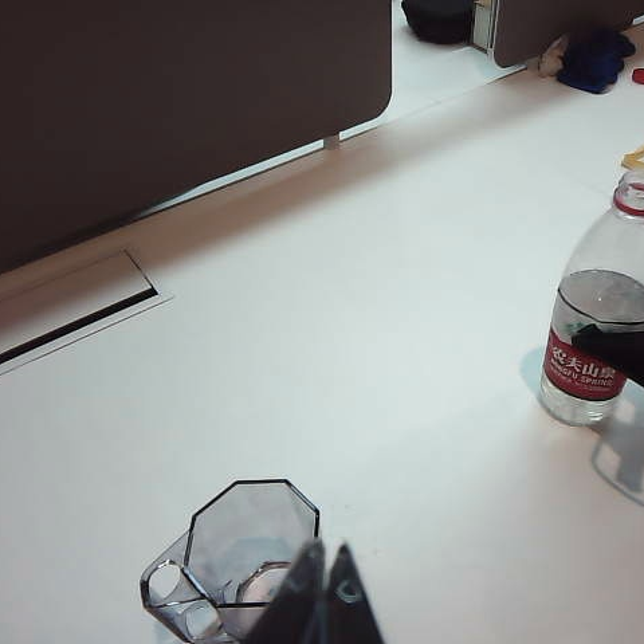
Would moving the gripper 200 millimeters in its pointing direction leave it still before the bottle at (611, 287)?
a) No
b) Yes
b
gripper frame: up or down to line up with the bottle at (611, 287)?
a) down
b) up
a
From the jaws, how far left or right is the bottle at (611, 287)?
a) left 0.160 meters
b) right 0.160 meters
b
